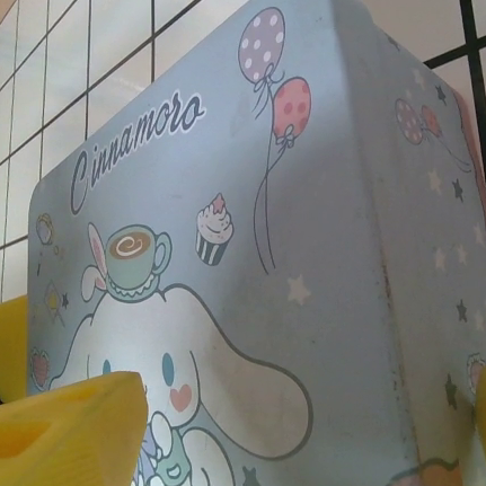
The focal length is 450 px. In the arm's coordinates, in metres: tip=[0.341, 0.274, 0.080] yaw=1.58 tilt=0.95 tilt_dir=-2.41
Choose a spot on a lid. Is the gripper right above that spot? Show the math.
Lid: at (255, 235)
Where the gripper would land: (309, 392)
Offset right in the picture ≈ -0.005 m
Offset up in the picture ≈ 0.033 m
Picture right, in the arm's axes = (cos(yaw), sin(yaw)) = (cos(1.58), sin(1.58)) = (-0.009, 1.000)
Picture up, in the arm's axes = (-sin(yaw), cos(yaw)) = (-1.000, -0.009)
Move = offset right * picture right + offset up * picture up = -0.005 * (-0.009, 1.000) + 0.033 * (-1.000, -0.009) = (-0.033, -0.005) m
New position = tip + move = (0.341, 0.274) + (-0.033, -0.005) = (0.308, 0.269) m
Distance to move = sqrt((-0.033)^2 + (-0.005)^2) = 0.033 m
Lined up (within 0.02 m)? 0.033 >= 0.02, so no
